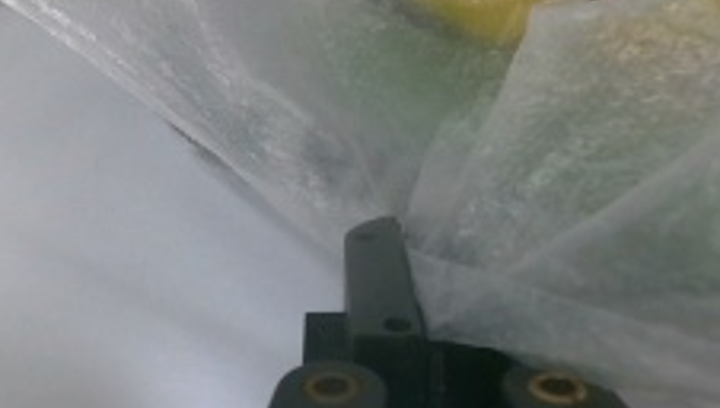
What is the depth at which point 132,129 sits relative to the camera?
0.191 metres

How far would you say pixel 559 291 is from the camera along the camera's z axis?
0.085m

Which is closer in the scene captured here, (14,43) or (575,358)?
(575,358)

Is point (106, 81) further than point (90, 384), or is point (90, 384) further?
point (106, 81)

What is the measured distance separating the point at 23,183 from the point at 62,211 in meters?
0.017

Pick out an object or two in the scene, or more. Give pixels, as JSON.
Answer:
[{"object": "film", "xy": [622, 138]}]

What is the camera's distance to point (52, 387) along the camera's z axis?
14.4 centimetres

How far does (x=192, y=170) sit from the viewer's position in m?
0.180

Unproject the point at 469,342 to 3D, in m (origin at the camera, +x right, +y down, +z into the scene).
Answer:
(0.013, 0.016, 0.081)

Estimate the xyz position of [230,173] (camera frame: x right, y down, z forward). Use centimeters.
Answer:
(-3.3, -0.8, 17.7)

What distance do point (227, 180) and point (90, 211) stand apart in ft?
0.117

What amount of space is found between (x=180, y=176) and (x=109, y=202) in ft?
0.062

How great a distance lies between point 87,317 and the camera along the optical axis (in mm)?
154

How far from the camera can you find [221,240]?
16.4 cm

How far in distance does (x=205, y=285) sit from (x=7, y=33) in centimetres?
12.9

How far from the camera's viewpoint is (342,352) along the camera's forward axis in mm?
85

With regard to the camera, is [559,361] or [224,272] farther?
[224,272]

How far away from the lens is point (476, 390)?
0.078 m
